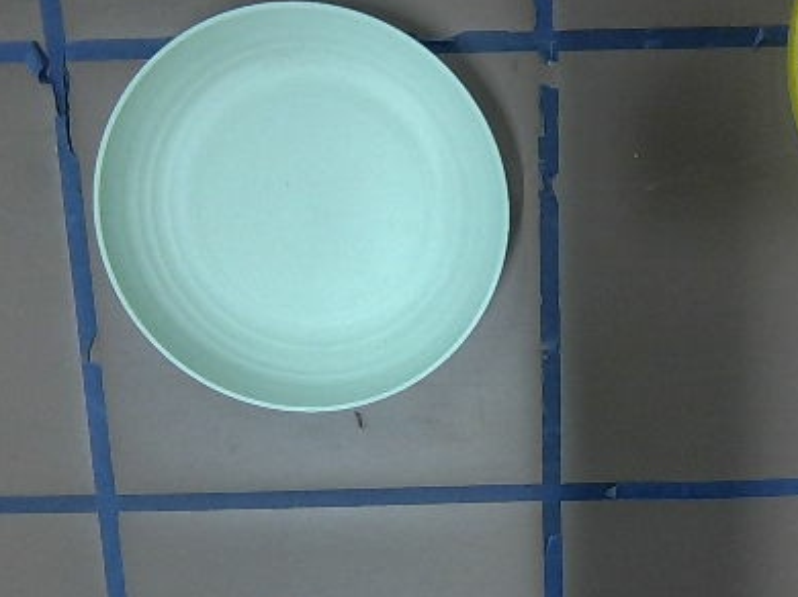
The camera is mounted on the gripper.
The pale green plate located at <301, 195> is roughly 7.9 in across.
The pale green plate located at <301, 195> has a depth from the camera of 19.0 in.
